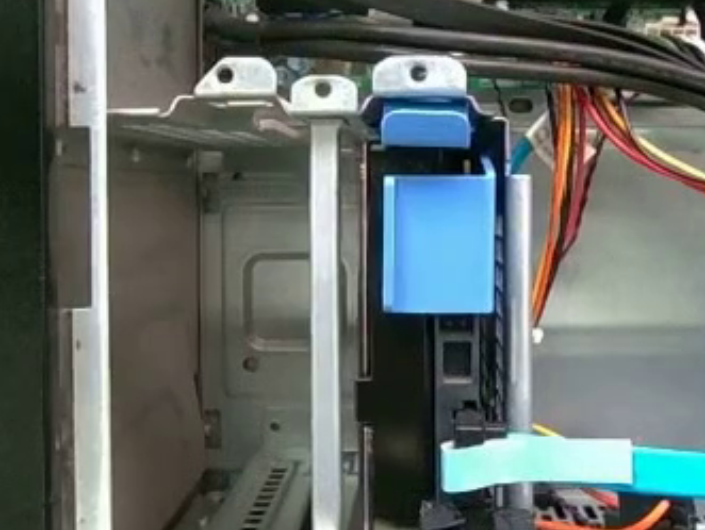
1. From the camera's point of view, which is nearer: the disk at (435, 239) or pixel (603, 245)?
the disk at (435, 239)
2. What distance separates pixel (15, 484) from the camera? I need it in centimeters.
15.0 centimeters
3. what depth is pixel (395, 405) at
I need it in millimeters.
165 millimeters
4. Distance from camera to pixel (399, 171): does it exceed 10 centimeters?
yes
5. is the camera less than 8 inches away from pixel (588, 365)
no
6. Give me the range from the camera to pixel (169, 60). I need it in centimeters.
26.4 centimeters
